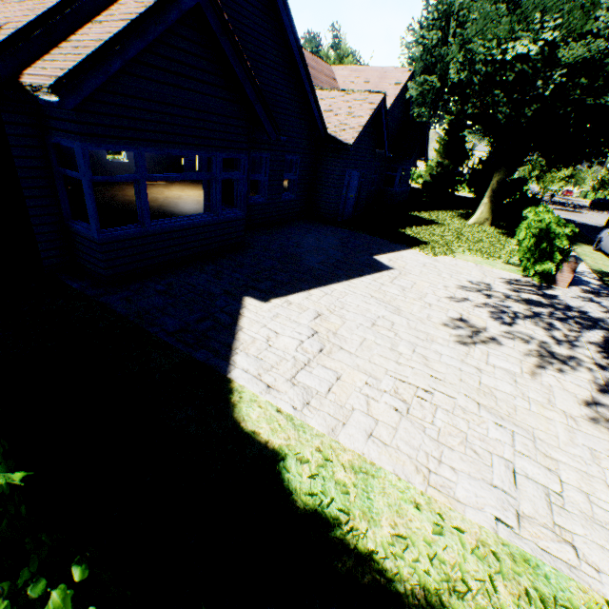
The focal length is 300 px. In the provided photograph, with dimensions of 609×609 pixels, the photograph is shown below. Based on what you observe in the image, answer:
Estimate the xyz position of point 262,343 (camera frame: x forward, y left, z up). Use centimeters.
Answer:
(509, 71, -66)

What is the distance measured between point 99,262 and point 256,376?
4131mm

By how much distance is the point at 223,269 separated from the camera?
25.0ft

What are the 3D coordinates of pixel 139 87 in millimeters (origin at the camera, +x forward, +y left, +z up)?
(5398, 2927, 3855)

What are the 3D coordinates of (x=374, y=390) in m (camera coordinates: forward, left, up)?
(4.44, -1.02, -1.26)

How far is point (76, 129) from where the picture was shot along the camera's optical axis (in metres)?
4.89

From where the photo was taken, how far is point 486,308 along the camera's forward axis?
300 inches

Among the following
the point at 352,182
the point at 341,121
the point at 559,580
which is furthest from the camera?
the point at 352,182

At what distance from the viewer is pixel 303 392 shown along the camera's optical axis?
422 cm

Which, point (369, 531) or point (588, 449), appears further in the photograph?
point (588, 449)

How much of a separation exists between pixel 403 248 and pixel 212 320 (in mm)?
8563

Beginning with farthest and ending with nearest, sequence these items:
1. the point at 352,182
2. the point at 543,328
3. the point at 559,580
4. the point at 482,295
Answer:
the point at 352,182, the point at 482,295, the point at 543,328, the point at 559,580

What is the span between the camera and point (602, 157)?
15.9 m

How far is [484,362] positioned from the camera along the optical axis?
5.48 metres

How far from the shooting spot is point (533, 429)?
164 inches

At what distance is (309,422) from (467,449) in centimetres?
196

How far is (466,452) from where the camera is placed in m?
3.69

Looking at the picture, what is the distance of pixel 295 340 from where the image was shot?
5.31 meters

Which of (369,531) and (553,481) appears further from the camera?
(553,481)

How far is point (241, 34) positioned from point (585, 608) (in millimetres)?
11837

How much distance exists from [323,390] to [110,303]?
4.22 m

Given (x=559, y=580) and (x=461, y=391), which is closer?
(x=559, y=580)

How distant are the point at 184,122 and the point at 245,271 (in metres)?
3.42
